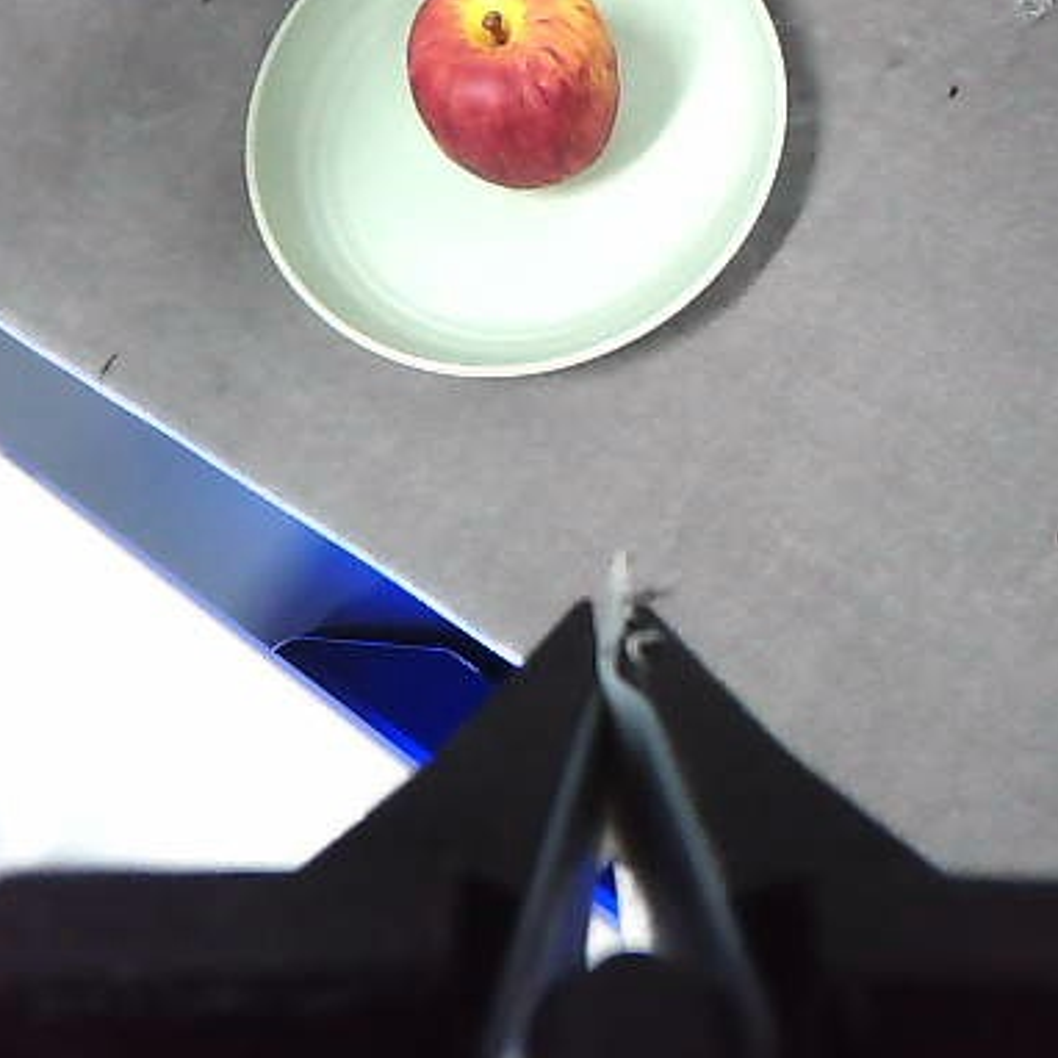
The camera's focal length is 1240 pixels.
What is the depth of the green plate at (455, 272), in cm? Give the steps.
Physical size: about 19.8 cm
Opposite edges: (247, 127), (785, 127)
Apparent size = 785 - 247 = 538 px
Distance from the camera = focal length * physical size / apparent size = 1240 * 19.8 / 538 = 45.6 cm
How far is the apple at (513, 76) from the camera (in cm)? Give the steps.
Physical size: about 6.9 cm
Opposite edges: (408, 76), (616, 76)
Apparent size = 616 - 408 = 208 px
Distance from the camera = focal length * physical size / apparent size = 1240 * 6.9 / 208 = 41.1 cm
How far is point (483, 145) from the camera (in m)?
0.417
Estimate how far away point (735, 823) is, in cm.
8.5
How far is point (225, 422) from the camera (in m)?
0.457
